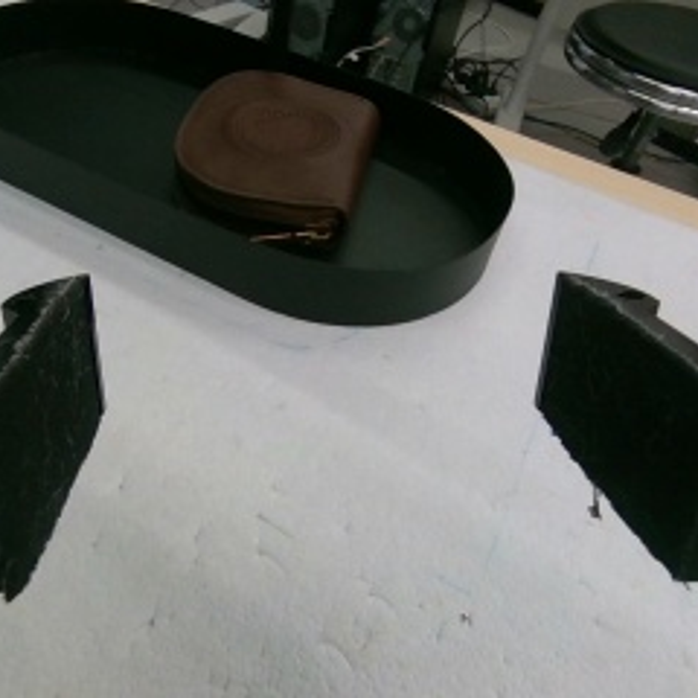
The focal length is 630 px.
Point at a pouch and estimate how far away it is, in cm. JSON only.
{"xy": [280, 152], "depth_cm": 27.3}
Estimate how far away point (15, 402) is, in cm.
8.0
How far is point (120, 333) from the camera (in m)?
0.231
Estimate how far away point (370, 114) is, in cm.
30.5
